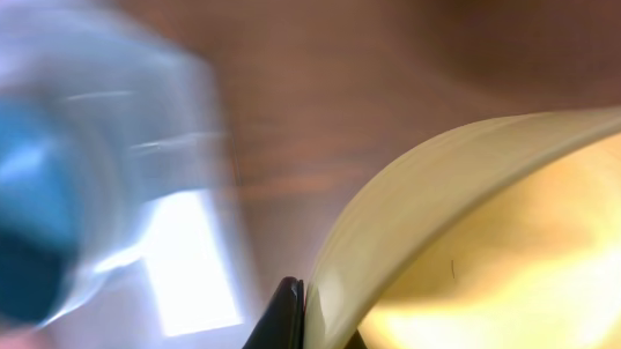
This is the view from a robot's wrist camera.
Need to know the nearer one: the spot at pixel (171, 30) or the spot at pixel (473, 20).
spot at pixel (473, 20)
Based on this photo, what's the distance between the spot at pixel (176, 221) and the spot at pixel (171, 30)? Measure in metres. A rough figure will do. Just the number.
0.16
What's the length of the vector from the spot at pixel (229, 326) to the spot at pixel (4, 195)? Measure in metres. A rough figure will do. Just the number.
0.23
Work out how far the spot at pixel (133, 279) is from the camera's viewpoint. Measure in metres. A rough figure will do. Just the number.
0.35
